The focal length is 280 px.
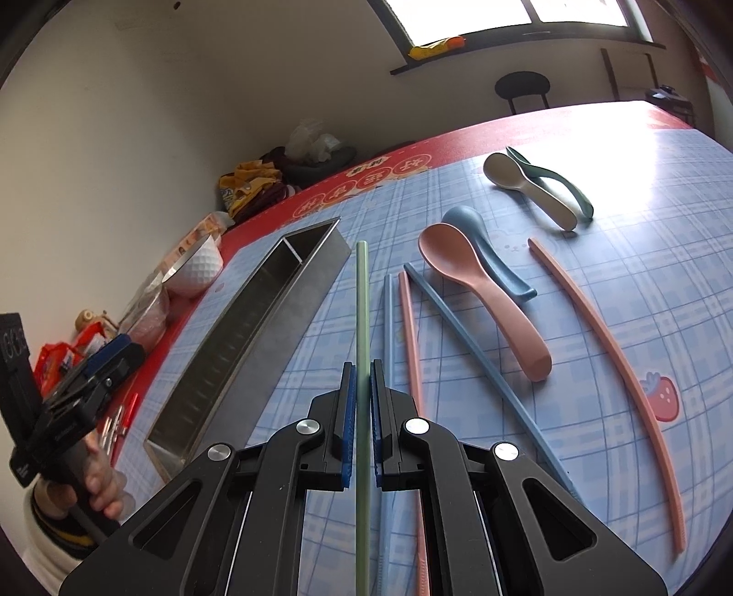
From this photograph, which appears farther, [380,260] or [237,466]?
[380,260]

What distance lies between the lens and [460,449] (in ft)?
0.225

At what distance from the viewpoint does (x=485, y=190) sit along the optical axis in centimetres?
26.6

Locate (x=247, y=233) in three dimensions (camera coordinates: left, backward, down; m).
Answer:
(0.283, -0.645, -0.177)

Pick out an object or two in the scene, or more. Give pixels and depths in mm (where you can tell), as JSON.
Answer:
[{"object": "green spoon", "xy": [568, 188], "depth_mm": 177}, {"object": "tray", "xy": [257, 321]}, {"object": "pink spoon", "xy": [481, 293], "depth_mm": 153}, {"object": "beige spoon", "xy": [526, 188], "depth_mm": 203}, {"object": "blue spoon", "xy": [463, 220], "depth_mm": 213}]

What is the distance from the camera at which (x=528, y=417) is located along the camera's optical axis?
4.17 inches

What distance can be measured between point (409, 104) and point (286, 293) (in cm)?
118.5

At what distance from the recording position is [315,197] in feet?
1.822

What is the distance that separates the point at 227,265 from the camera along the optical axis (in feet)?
1.760

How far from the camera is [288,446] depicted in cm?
7.0

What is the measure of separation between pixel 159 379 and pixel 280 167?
3.118ft

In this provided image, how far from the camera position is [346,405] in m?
0.091

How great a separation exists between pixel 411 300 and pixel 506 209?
0.431 feet

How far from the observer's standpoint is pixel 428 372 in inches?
6.21

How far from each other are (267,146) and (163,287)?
1.105 metres

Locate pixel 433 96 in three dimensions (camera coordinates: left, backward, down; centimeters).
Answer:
(-30.5, -94.0, -88.9)

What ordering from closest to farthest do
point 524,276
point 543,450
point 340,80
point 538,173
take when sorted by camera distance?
point 543,450, point 524,276, point 538,173, point 340,80

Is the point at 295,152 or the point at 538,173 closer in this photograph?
the point at 538,173
